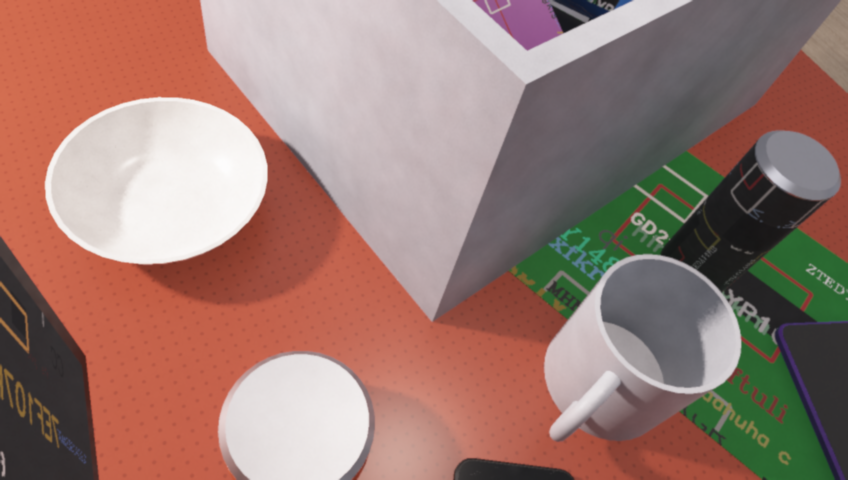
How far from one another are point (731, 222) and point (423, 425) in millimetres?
233

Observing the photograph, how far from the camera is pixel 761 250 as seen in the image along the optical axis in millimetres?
423

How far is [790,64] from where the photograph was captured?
66.0cm

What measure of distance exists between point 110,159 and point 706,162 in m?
0.477

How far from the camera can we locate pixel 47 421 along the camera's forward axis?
0.198 meters

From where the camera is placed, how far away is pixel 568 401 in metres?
0.407

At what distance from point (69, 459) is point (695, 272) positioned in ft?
1.080

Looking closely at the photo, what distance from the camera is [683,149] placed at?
0.556 metres

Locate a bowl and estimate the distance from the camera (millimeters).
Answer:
(156,180), 462 millimeters

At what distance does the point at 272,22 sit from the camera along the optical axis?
1.369 ft

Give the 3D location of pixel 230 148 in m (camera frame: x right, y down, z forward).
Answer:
(-0.140, -0.066, 0.470)

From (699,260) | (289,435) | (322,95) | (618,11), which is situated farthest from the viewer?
(699,260)

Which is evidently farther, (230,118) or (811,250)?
(811,250)

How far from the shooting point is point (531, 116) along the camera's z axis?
28.6 cm

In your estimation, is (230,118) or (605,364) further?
(230,118)

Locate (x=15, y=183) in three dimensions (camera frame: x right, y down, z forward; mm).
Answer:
(-280, -39, 447)

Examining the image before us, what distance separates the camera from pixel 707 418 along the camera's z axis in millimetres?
435

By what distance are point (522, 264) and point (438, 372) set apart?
4.22 inches
